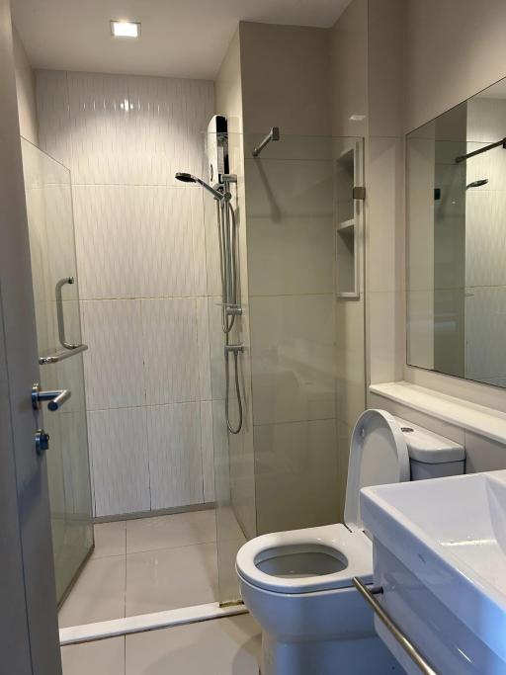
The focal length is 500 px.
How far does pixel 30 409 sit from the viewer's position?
1.28 meters

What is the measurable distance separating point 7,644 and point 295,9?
2529mm

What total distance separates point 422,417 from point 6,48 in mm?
1689

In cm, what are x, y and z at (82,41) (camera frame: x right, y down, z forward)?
(-83, -145, 245)

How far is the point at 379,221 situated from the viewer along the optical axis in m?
2.16

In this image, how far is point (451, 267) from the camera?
6.23 feet

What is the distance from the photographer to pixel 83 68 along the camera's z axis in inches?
108

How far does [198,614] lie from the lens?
2141mm

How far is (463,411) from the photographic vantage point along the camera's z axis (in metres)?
1.69

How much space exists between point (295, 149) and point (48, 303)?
1284 mm

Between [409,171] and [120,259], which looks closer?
[409,171]

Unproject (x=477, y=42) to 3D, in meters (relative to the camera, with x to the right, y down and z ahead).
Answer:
(0.73, -0.96, 1.64)

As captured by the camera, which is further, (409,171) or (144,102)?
(144,102)

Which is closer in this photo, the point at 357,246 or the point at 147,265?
the point at 357,246

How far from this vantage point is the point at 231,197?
2.22 metres

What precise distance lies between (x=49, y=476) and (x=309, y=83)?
219cm

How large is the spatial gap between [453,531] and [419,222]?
4.27 feet

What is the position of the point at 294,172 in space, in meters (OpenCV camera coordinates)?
(0.18, -0.72, 2.19)

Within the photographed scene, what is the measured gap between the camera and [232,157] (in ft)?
7.12

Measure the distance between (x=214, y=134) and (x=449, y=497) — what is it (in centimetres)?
171

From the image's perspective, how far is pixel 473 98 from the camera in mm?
1685
